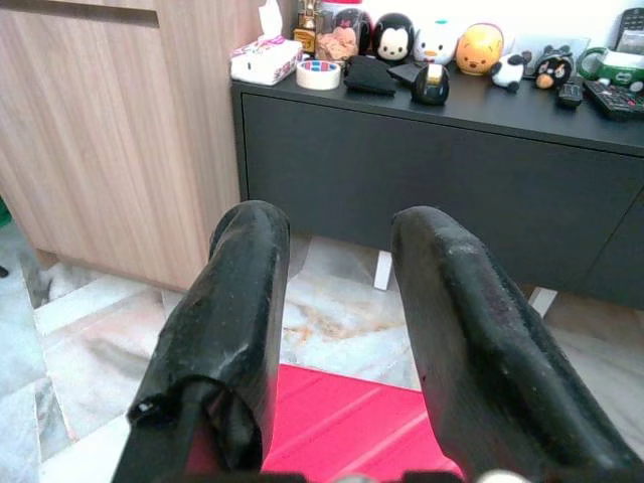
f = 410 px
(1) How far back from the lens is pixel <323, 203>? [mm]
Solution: Maybe 897mm.
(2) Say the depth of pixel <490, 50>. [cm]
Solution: Somewhere near 88.9cm.
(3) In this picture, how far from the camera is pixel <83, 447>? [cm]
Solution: About 76.5cm from the camera.
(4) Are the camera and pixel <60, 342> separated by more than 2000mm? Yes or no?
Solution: no
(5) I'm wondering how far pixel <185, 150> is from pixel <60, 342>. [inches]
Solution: Around 23.1in, point to point.
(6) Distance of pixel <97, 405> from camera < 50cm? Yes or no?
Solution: no
